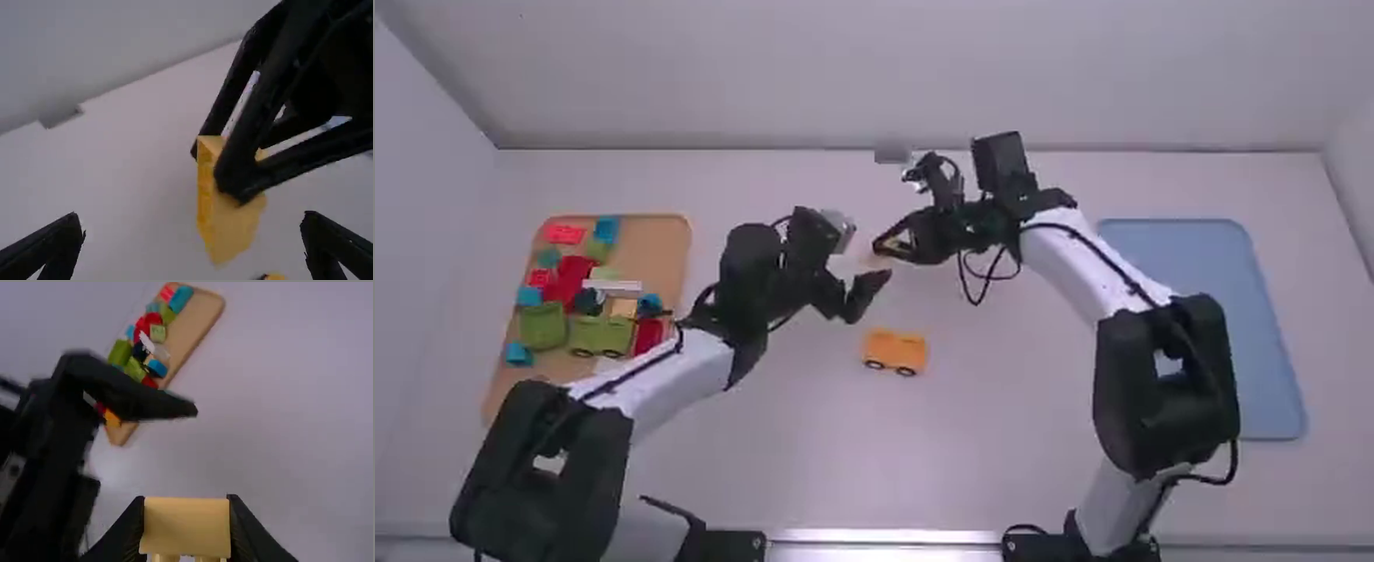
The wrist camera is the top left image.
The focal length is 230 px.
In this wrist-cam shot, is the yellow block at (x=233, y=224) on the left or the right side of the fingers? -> right
